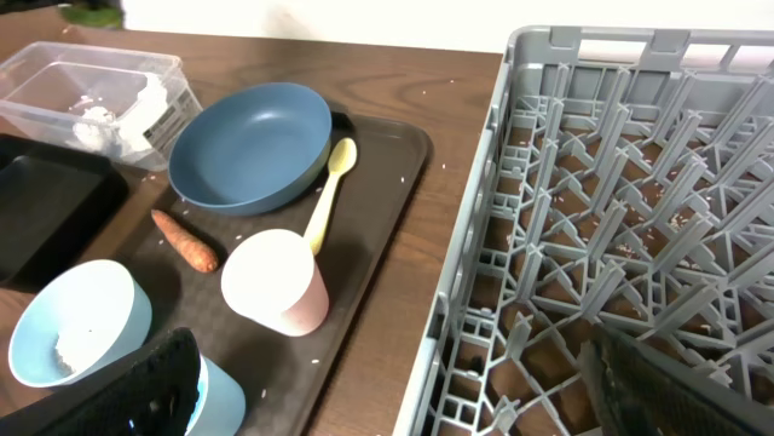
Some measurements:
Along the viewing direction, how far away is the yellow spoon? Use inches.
18.6

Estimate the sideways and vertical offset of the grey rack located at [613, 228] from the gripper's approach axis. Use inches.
right by 7.1 / down by 2.6

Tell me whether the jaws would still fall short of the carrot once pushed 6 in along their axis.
yep

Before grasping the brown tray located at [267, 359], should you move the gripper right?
nope

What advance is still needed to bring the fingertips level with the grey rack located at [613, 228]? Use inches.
8.1

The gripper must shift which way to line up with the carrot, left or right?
left

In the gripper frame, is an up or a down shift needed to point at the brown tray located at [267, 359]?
down

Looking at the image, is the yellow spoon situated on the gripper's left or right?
left

